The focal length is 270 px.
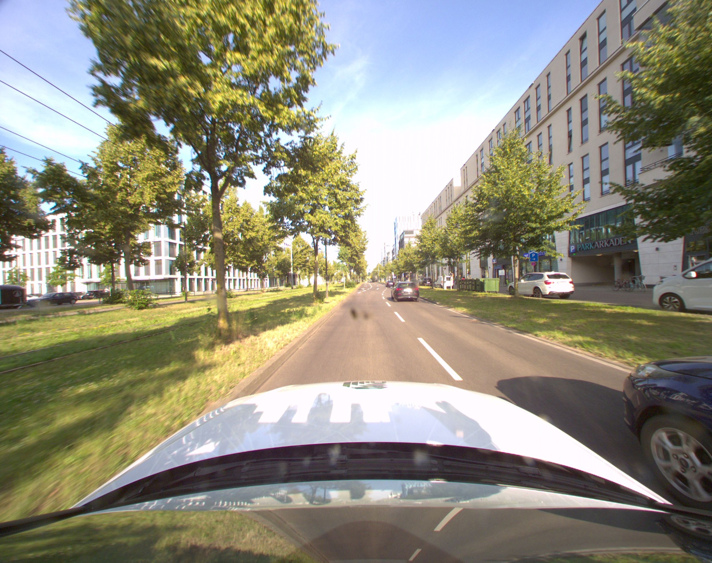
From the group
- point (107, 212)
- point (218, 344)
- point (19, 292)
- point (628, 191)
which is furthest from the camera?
point (19, 292)

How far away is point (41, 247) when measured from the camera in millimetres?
58671

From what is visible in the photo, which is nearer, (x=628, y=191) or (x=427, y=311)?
(x=628, y=191)

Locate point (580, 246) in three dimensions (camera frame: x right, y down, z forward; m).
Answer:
(22.36, -3.40, 27.18)

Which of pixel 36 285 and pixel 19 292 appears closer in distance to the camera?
pixel 19 292

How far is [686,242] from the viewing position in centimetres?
1831

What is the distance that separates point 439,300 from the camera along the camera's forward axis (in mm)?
17371

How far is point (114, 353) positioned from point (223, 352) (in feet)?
8.65

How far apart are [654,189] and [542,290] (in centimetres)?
866

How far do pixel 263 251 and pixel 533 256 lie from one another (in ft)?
106

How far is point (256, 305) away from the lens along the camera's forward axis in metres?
16.9

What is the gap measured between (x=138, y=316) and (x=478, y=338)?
14.5 m

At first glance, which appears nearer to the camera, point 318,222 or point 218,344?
point 218,344

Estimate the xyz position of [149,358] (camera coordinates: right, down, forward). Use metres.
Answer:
(-4.00, 1.45, 5.04)

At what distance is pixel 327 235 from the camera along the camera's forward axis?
14.7 m

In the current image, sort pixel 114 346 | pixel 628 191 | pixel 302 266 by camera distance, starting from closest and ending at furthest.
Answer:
pixel 114 346
pixel 628 191
pixel 302 266

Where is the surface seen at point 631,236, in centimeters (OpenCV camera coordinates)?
(812, -129, 800)

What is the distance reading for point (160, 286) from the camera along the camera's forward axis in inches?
2022

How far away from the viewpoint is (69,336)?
7.87 m

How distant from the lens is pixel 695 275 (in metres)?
8.48

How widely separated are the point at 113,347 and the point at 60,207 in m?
13.2

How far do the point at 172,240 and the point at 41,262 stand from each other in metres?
34.9

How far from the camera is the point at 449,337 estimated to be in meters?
7.14
